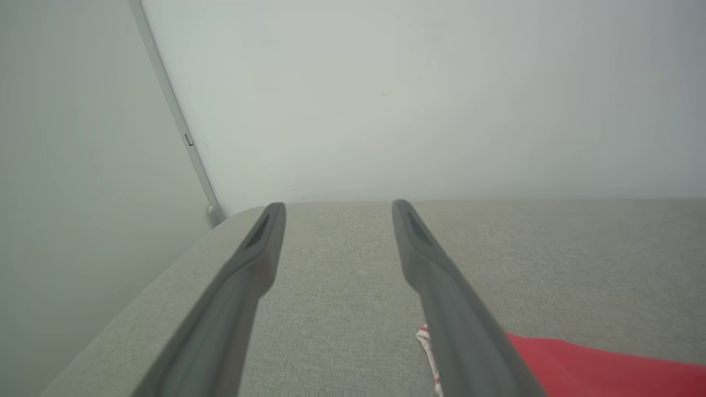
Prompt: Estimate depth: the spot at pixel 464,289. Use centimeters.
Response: 6.6cm.

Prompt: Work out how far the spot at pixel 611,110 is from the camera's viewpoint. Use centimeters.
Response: 50.1cm.

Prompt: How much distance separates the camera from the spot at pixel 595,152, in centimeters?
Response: 54.0cm.

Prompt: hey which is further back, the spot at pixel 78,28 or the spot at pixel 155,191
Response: The spot at pixel 155,191.

